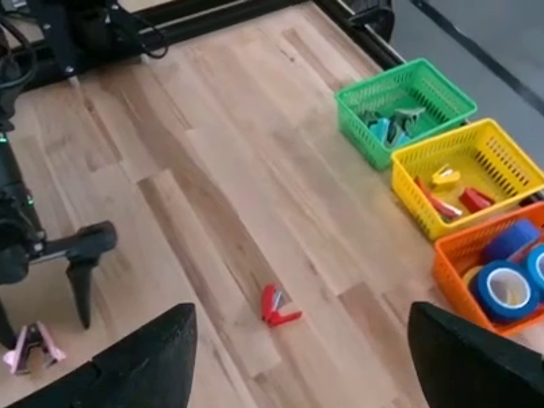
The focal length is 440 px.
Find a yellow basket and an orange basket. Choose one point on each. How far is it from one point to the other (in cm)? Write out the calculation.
Yellow basket: at (478, 149), depth ~ 57.3 cm
Orange basket: at (459, 248), depth ~ 48.1 cm
Gap in the image plane ~ 14.4 cm
Depth gap = 57.3 - 48.1 = 9.2 cm
Straight-line distance = sqrt(gap in the image plane**2 + depth gap**2) = sqrt(14.4**2 + 9.2**2) = 17.1 cm
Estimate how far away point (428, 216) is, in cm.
49.2
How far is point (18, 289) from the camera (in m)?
0.471
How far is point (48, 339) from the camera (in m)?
0.434
